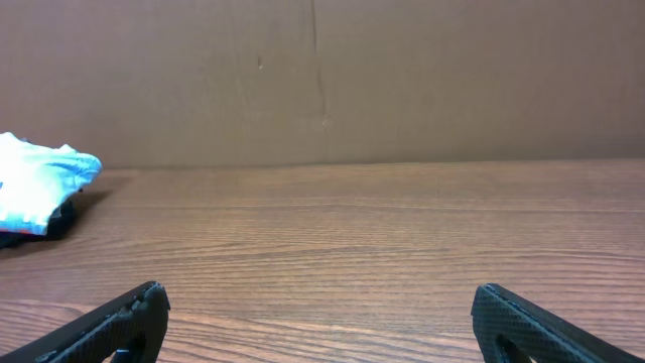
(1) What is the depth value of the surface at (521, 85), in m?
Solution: 0.522
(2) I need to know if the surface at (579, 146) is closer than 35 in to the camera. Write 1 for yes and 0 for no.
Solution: 1
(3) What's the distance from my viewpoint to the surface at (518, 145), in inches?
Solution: 22.5
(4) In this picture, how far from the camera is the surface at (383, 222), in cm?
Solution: 44.8
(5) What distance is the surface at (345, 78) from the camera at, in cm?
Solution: 55.8
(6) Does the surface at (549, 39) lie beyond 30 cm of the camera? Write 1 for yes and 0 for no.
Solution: 1
